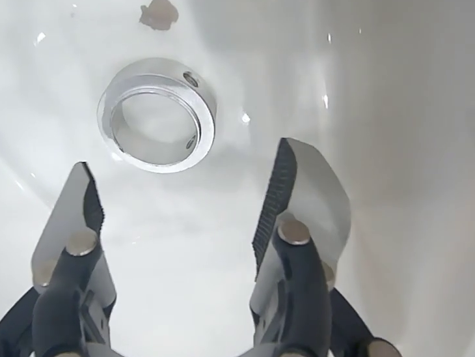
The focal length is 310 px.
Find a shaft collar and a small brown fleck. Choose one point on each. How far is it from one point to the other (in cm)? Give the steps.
Shaft collar: at (159, 74), depth: about 13.1 cm
Small brown fleck: at (159, 14), depth: about 11.9 cm
Difference across the image: about 2.1 cm
Depth difference = 13.1 - 11.9 = 1.2 cm
Total distance = sqrt(difference across the image^2 + depth difference^2) = sqrt(2.1^2 + 1.2^2) = 2.4 cm
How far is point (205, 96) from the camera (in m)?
0.14
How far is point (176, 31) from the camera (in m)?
0.12
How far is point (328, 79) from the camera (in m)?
0.12
